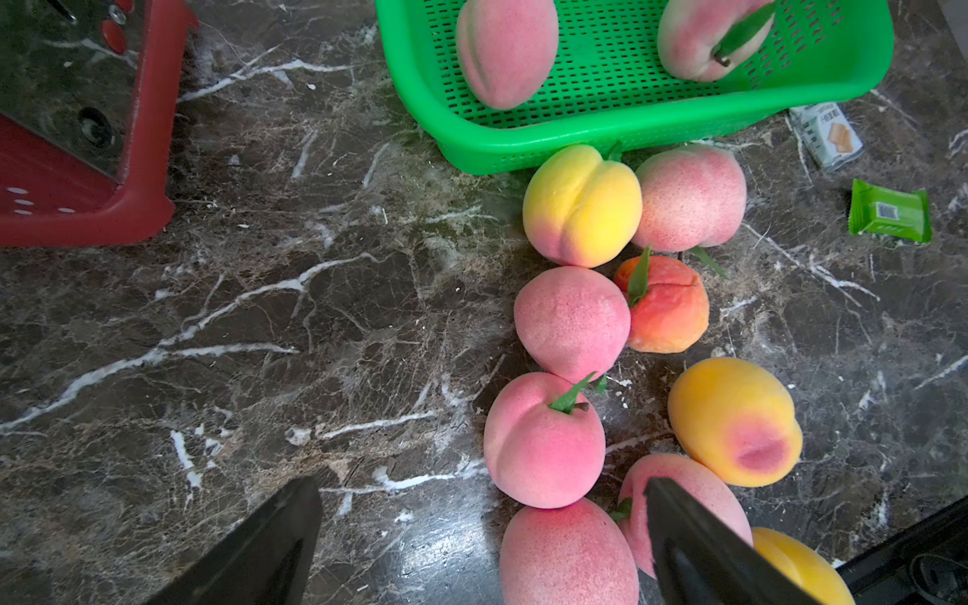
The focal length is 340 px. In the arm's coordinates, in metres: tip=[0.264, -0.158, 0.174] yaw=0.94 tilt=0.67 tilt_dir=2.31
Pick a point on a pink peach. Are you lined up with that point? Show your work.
Pink peach: pixel (566, 557)
Going straight down, the gripper lands at: (447, 414)
Offset right in the picture ≈ 0.065 m
Offset up in the picture ≈ -0.067 m
Picture right, in the arm's axes = (cos(yaw), sin(yaw)) = (cos(0.94), sin(0.94)) = (0.590, 0.808)
Picture up, in the arm's axes = (-sin(yaw), cos(yaw)) = (-0.808, 0.590)
Move = offset right · picture right + offset up · picture up = 0.065 · (0.590, 0.808) + (-0.067) · (-0.808, 0.590) = (0.092, 0.013) m
Target = tip + move = (0.264, -0.158) + (0.092, 0.013) = (0.356, -0.145) m
Length of the move = √(0.092² + 0.013²) = 0.093 m
Lined up (within 0.02 m)? 0.093 ≥ 0.02, so no
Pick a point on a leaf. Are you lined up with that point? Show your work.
Leaf: pixel (640, 276)
Going straight down, the gripper lands at: (447, 414)
Offset right in the picture ≈ 0.131 m
Offset up in the picture ≈ 0.092 m
Picture right, in the arm's axes = (cos(yaw), sin(yaw)) = (cos(0.94), sin(0.94)) = (0.590, 0.808)
Picture up, in the arm's axes = (-sin(yaw), cos(yaw)) = (-0.808, 0.590)
Move = offset right · picture right + offset up · picture up = 0.131 · (0.590, 0.808) + 0.092 · (-0.808, 0.590) = (0.003, 0.160) m
Target = tip + move = (0.264, -0.158) + (0.003, 0.160) = (0.267, 0.002) m
Length of the move = √(0.003² + 0.160²) = 0.160 m
Lined up (within 0.02 m)? 0.160 ≥ 0.02, so no
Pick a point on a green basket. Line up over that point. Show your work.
Green basket: pixel (610, 97)
Going straight down, the gripper lands at: (447, 414)
Offset right in the picture ≈ 0.146 m
Offset up in the picture ≈ 0.264 m
Picture right, in the arm's axes = (cos(yaw), sin(yaw)) = (cos(0.94), sin(0.94)) = (0.590, 0.808)
Picture up, in the arm's axes = (-sin(yaw), cos(yaw)) = (-0.808, 0.590)
Move = offset right · picture right + offset up · picture up = 0.146 · (0.590, 0.808) + 0.264 · (-0.808, 0.590) = (-0.127, 0.274) m
Target = tip + move = (0.264, -0.158) + (-0.127, 0.274) = (0.137, 0.116) m
Length of the move = √((-0.127)² + 0.274²) = 0.302 m
Lined up already (within 0.02 m)? 0.302 ≥ 0.02, so no
